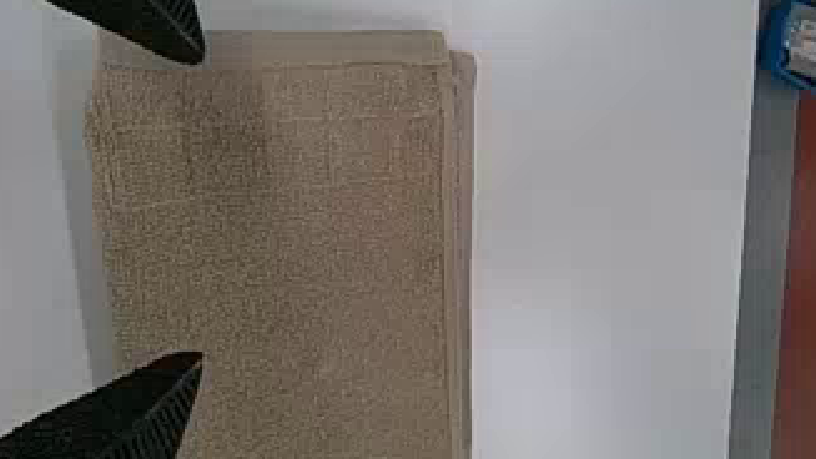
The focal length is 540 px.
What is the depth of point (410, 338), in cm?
28.6
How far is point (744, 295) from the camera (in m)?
1.779
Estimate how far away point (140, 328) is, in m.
0.227
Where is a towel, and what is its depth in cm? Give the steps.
Position in the image: (290, 248)
Edges: (108, 270), (465, 270)
Size in pixels = 465 - 108 = 357 px
Real size ≈ 16.9 cm
Distance from the camera = focal length * real size / size in pixels = 540 * 16.9 / 357 = 25.6 cm
